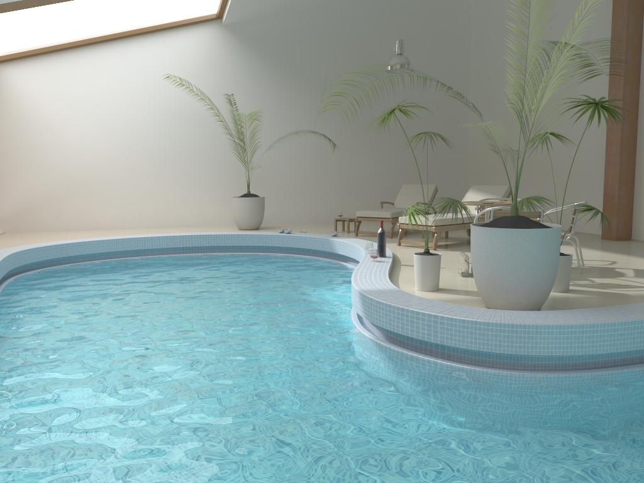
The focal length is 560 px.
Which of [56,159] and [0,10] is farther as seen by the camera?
[56,159]

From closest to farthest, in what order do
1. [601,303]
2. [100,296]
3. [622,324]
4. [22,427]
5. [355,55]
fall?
[22,427]
[622,324]
[601,303]
[100,296]
[355,55]

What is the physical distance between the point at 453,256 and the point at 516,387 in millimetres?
3832

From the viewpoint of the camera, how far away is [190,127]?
11.5 meters

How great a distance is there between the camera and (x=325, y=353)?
4.07 meters

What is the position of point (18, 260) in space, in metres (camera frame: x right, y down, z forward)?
(-4.06, 0.26, 7.47)

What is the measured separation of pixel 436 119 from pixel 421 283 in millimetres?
8745

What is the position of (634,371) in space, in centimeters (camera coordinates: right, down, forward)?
(203, 85, 363)

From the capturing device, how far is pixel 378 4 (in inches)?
483

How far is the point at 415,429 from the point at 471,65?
1170 centimetres

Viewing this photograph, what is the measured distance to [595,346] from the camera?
141 inches

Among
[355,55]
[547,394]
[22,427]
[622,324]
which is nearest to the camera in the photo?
[22,427]

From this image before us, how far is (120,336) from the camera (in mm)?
4563

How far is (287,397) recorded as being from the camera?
3.27m

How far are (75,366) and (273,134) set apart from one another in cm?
875

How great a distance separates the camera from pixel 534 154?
1084 centimetres

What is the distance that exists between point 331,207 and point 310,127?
1825mm

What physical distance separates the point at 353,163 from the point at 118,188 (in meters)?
5.01

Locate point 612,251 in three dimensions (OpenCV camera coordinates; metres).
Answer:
(3.85, 0.14, 7.38)

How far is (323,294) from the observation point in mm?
6149

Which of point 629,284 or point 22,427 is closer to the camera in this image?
point 22,427

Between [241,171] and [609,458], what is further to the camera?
[241,171]

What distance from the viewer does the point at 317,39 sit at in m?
12.0
